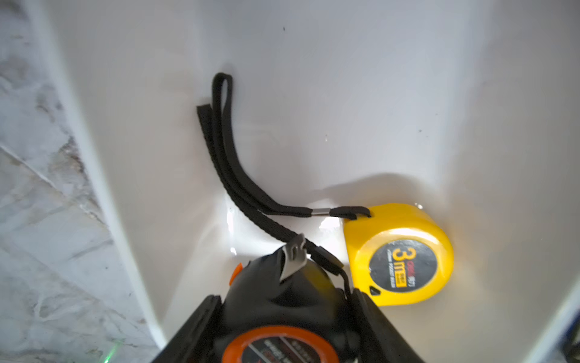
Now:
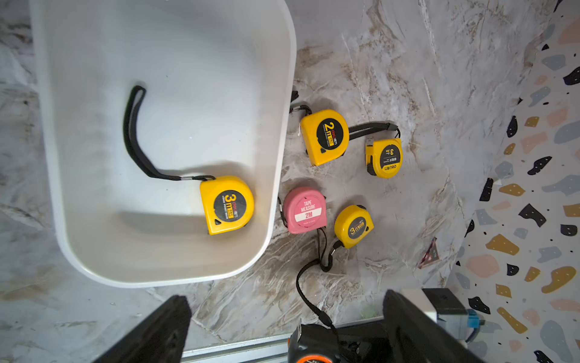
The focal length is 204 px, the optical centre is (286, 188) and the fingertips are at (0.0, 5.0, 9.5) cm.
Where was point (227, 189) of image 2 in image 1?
[398, 237]
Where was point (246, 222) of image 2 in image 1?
[434, 294]
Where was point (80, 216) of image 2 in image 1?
[172, 288]
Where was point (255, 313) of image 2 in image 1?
out of view
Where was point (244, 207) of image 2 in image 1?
[432, 270]
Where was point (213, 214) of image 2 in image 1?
[367, 277]
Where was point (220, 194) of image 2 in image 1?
[383, 246]
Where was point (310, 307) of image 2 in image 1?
out of view
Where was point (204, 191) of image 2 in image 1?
[353, 240]
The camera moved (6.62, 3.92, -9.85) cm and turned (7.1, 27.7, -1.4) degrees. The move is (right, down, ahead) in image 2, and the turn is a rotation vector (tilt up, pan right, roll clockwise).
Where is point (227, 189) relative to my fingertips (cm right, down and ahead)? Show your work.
Match in image 1: (398, 237)
Lens distortion: small
Without the rotation = (398, 237) rotated by (-7.1, -27.7, 1.4) degrees = (290, 258)
Disparity in y = 258 - 189 = 69 px
Pixels from centre = 258 - 188 = 70 px
Depth = (focal length * move down - pixels from centre * move ahead) / disparity = (204 * 3.92 - 70 * (-9.85)) / 69 = (799.68 - (-689.5)) / 69 = 1489.18 / 69 = 21.6 cm
Right of the camera = (x - centre x) * depth / focal length = (227 - 286) * 21.6 / 204 = -6.2 cm
Down from the camera = (y - centre y) * depth / focal length = (189 - 188) * 21.6 / 204 = 0.1 cm
From the fingertips = (right, down, depth) - fingertips = (-6.2, 0.1, 21.6) - (0.0, 5.0, 9.5) = (-6.2, -4.9, 12.1) cm
Would the fingertips close on that exact spot? no
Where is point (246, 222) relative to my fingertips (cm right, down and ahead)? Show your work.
Match in image 1: (434, 294)
Lens distortion: small
Without the rotation = (434, 294) rotated by (-7.1, -27.7, 1.4) degrees = (318, 306)
Disparity in y = 306 - 222 = 84 px
Pixels from centre = 306 - 188 = 118 px
Depth = (focal length * move down - pixels from centre * move ahead) / disparity = (204 * 3.92 - 118 * (-9.85)) / 84 = (799.68 - (-1162.3)) / 84 = 1961.98 / 84 = 23.4 cm
Right of the camera ≈ -4.5 cm
Down from the camera ≈ 3.7 cm
From the fingertips = (right, down, depth) - fingertips = (-4.5, 3.7, 23.4) - (0.0, 5.0, 9.5) = (-4.5, -1.3, 13.9) cm
Would the fingertips close on that exact spot? no
